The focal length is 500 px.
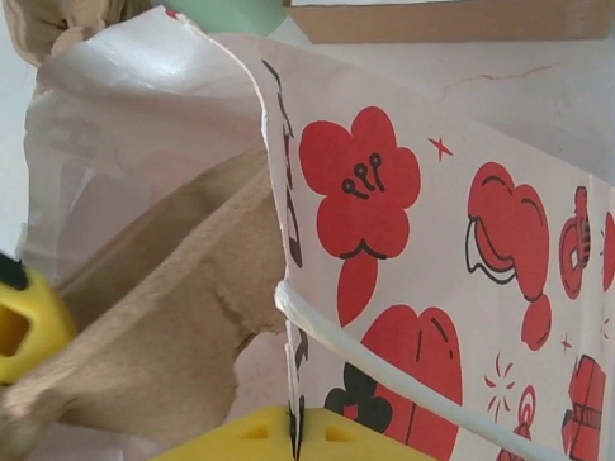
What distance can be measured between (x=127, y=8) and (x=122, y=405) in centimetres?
37.4

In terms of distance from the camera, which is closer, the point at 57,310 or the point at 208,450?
the point at 208,450

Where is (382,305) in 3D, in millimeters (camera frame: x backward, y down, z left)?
(-137, 21, -20)

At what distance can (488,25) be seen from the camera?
33.4 centimetres

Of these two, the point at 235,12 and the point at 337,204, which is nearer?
the point at 337,204

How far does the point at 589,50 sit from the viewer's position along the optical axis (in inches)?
12.93

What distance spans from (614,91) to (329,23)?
19.3 cm

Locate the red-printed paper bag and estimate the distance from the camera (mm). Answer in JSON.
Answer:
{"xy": [433, 242], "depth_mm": 154}

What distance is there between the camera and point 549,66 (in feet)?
1.104

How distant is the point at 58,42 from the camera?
381 millimetres

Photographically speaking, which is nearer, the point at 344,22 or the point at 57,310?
the point at 57,310

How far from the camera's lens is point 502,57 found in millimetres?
349

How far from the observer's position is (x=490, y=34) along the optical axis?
0.344 metres

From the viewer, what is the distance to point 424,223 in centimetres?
15.2

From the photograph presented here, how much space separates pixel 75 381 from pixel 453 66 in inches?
13.35

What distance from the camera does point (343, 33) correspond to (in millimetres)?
378

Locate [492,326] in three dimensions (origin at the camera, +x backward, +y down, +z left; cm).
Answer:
(-17.8, 3.4, -6.6)

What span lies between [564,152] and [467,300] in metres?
0.208
